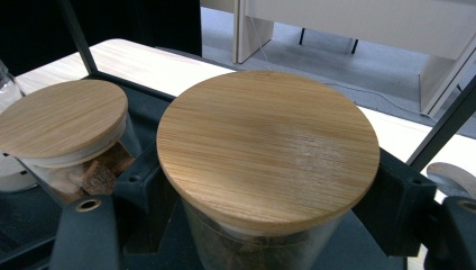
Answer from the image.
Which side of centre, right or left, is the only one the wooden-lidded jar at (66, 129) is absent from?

Right

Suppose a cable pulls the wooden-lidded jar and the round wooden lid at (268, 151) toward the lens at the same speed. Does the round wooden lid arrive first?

Yes

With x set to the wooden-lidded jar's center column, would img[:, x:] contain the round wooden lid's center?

Yes

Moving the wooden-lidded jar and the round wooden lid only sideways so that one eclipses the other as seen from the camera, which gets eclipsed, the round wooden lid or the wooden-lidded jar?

The wooden-lidded jar

